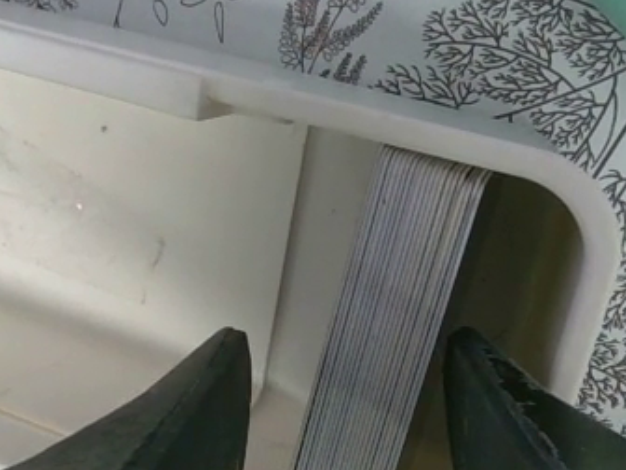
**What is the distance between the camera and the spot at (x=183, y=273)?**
210 mm

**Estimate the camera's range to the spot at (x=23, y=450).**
173 mm

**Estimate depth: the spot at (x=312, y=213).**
196 mm

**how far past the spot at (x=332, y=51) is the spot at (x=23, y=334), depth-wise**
30 mm

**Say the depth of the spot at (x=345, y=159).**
190 mm

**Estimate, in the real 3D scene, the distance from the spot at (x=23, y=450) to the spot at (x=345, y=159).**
95 mm

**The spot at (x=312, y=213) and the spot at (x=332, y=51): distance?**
39 mm

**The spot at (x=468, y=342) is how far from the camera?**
132 mm

